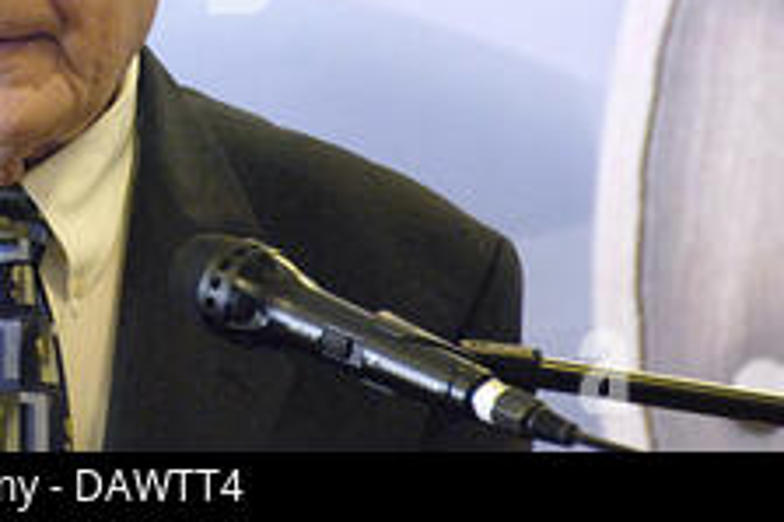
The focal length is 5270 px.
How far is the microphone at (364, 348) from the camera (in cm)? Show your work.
Edge pixels: (192, 298), (596, 443)
Physical size across the view: about 17.0 cm
Size in pixels = sqrt((596 - 192)^2 + (443 - 298)^2) = 429 px
Distance from the camera = focal length * physical size / size in pixels = 5270 * 17.0 / 429 = 208.8 cm
